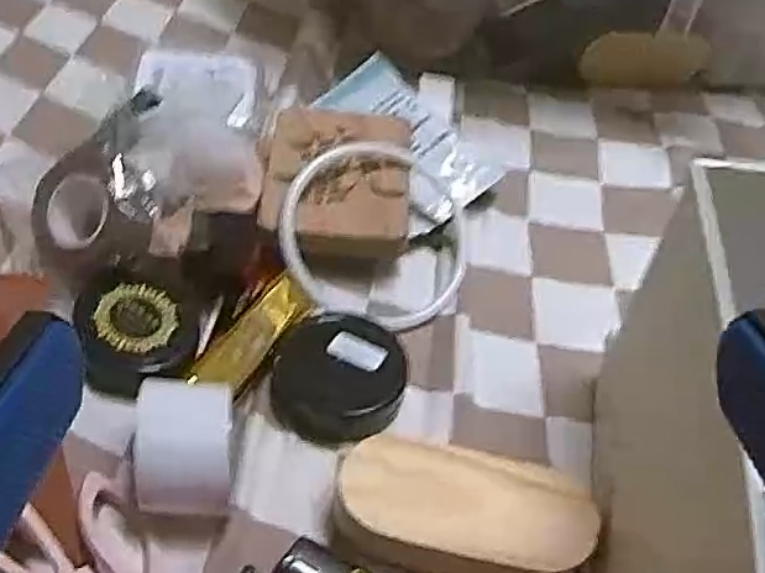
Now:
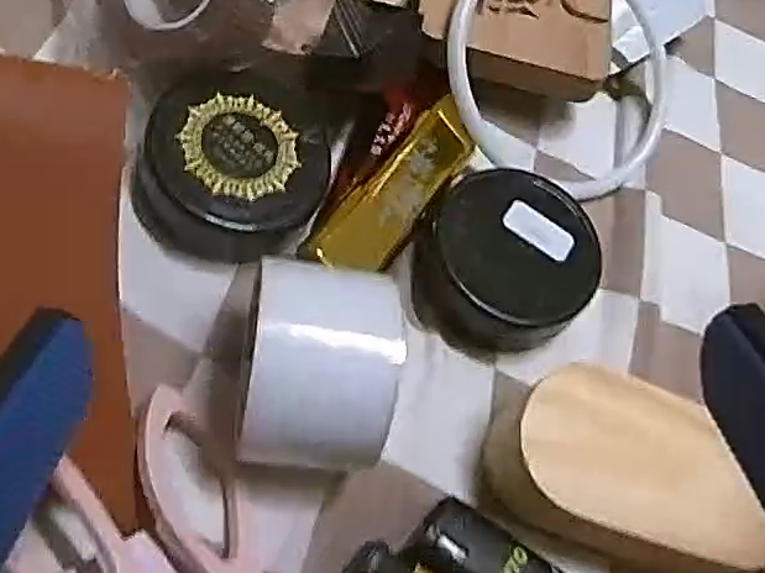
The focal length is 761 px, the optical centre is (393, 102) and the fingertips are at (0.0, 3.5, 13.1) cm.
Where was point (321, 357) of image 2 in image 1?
[177, 432]
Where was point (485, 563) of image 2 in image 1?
out of view
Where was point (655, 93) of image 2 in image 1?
[458, 239]
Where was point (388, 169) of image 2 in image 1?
[242, 323]
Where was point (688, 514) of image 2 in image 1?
[485, 532]
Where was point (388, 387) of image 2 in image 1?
[222, 451]
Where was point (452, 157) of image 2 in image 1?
[296, 310]
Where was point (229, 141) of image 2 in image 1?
[128, 315]
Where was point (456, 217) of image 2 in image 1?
[293, 350]
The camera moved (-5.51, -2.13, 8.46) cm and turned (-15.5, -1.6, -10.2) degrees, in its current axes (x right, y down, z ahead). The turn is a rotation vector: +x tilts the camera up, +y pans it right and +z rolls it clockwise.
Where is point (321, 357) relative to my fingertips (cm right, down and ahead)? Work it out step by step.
Same point in image 1: (177, 432)
Lens distortion: too large to triangulate
Depth by eye ≈ 13.7 cm
Right of the camera ≈ -1.3 cm
Down from the camera ≈ 4.8 cm
From the fingertips = (right, down, depth) − fingertips = (-1.3, 4.8, 13.7) − (0.0, 3.5, 13.1) = (-1.3, 1.3, 0.6) cm
If I closed now, would that point be between the fingertips? maybe
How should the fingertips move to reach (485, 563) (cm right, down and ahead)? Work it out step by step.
Same point in image 1: out of view, so can't triangulate
Depth by eye ≈ 14.8 cm
Right of the camera ≈ 2.1 cm
Down from the camera ≈ 10.4 cm
From the fingertips = (right, down, depth) − fingertips = (2.1, 10.4, 14.8) − (0.0, 3.5, 13.1) = (2.1, 6.9, 1.7) cm
If I closed now, would that point be between the fingertips? no
